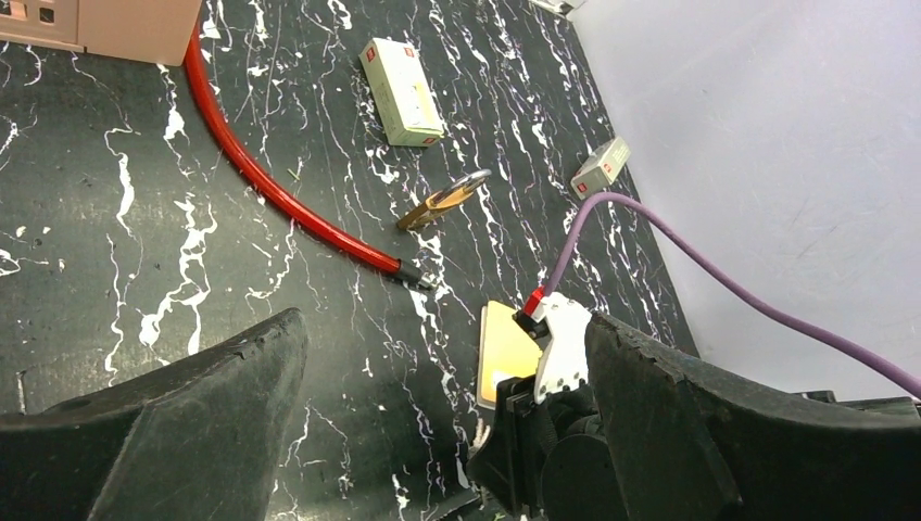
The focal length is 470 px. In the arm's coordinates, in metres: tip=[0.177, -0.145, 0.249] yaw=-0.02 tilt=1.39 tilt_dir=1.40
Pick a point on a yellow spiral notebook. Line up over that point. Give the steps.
Yellow spiral notebook: at (509, 352)
Spot straight below the gripper: (231, 414)
Offset right in the image ~ 0.256 m
Offset up in the image ~ 0.086 m
Image right, in the arm's axes = (cos(yaw), sin(yaw)) = (cos(-0.02), sin(-0.02)) = (1.000, -0.020)
Image up, in the arm's axes = (-sin(yaw), cos(yaw)) = (0.020, 1.000)
Move = offset right * image right + offset up * image up = 0.256 * (1.000, -0.020) + 0.086 * (0.020, 1.000) = (0.258, 0.081) m
Target = tip + move = (0.177, -0.145) + (0.258, 0.081) = (0.435, -0.064) m
Length of the move = sqrt(0.258**2 + 0.081**2) = 0.270 m
Already lined up (within 0.02 m)? 0.270 >= 0.02, so no
